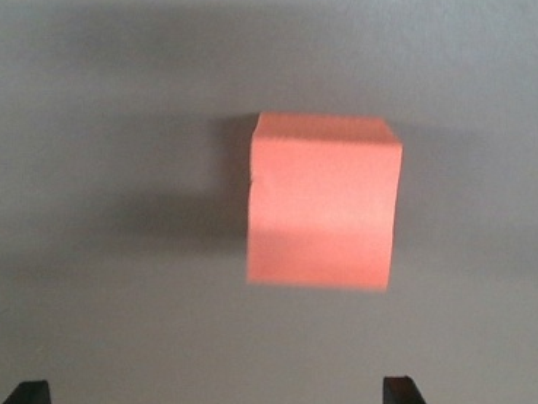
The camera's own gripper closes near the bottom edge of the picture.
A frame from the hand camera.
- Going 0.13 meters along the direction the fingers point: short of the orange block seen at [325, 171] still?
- Nope
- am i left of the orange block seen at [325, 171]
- Yep
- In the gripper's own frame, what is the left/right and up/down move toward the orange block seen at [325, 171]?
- Right by 0.040 meters, then up by 0.057 meters
